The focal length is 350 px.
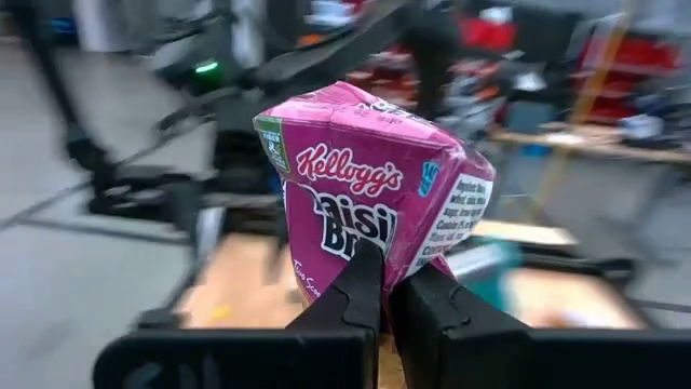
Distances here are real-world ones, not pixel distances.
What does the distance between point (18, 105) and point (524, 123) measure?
492.4 cm

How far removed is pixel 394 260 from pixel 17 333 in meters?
1.869

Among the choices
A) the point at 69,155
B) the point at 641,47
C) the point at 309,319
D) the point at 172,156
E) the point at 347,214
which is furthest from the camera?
the point at 641,47

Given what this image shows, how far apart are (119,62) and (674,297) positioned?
277.97 inches

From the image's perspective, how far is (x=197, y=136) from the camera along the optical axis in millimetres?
3488

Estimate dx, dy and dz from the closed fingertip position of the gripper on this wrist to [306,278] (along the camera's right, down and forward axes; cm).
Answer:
(-2.4, 0.9, 0.6)

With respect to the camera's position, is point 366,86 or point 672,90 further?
point 672,90

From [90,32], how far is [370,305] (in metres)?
6.904

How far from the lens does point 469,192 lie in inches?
3.44

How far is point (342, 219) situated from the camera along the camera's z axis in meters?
0.103

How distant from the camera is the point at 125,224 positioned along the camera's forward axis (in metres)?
2.091

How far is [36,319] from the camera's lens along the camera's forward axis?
140.9 cm

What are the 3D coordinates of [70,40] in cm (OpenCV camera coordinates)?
(-428.6, -240.5, 538.0)

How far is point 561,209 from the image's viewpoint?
302.2cm

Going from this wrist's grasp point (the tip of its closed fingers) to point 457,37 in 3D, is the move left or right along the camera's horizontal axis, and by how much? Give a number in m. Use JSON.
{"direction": "right", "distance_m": 0.147}

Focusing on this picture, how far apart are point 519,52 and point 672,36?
5.540 ft

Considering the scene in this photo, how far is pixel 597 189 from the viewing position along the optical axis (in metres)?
3.517

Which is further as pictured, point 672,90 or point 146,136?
point 672,90

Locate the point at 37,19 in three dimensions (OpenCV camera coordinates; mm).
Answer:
(-487, -276, 547)

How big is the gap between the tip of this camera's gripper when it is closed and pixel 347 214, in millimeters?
18

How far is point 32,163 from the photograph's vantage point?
2.628 m

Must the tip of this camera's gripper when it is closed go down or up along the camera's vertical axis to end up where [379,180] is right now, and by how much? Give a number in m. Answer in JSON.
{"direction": "up", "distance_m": 0.022}

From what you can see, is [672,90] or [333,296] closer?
[333,296]

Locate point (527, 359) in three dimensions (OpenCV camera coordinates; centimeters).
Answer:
(1.8, 1.7, 3.6)

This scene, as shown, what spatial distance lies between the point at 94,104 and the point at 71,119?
420.6 cm

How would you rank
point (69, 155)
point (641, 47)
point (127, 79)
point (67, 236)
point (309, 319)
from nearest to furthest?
1. point (309, 319)
2. point (69, 155)
3. point (67, 236)
4. point (641, 47)
5. point (127, 79)

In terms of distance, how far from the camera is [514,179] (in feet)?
11.549
